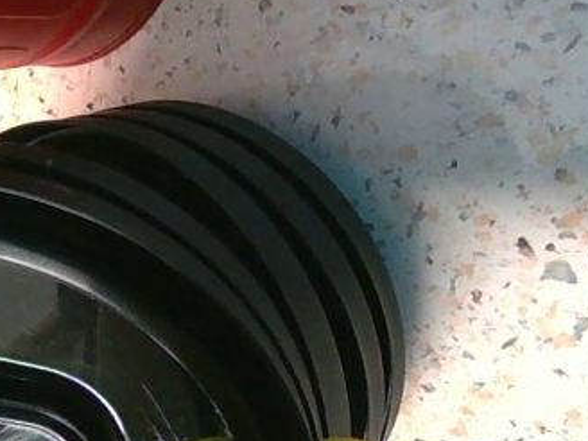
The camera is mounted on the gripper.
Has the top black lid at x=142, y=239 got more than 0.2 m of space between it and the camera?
No.
